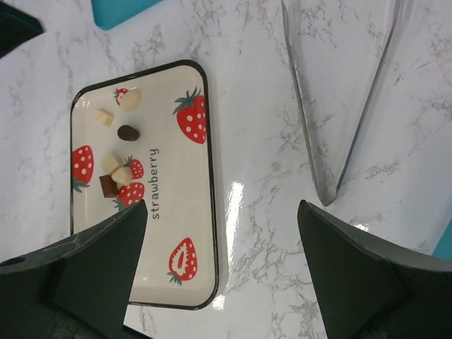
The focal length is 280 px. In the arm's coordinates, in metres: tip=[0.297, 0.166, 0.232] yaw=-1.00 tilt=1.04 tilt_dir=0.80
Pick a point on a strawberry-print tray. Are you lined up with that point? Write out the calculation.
Strawberry-print tray: at (168, 160)
Going straight down, the gripper lands at: (285, 206)
Error right in the picture ≈ -0.172 m
Error up in the picture ≈ 0.070 m
Picture right, in the arm's axes = (cos(yaw), sin(yaw)) = (cos(-1.00), sin(-1.00)) = (0.540, -0.841)
Picture up, in the arm's axes = (-sin(yaw), cos(yaw)) = (0.841, 0.540)
Move = error right × picture right + error up × picture up = -0.172 × (0.540, -0.841) + 0.070 × (0.841, 0.540) = (-0.034, 0.182) m
New position = tip + move = (0.297, 0.166) + (-0.034, 0.182) = (0.263, 0.348) m
Distance to move = √((-0.034)² + 0.182²) = 0.185 m
Lined up (within 0.02 m)? 0.185 ≥ 0.02, so no
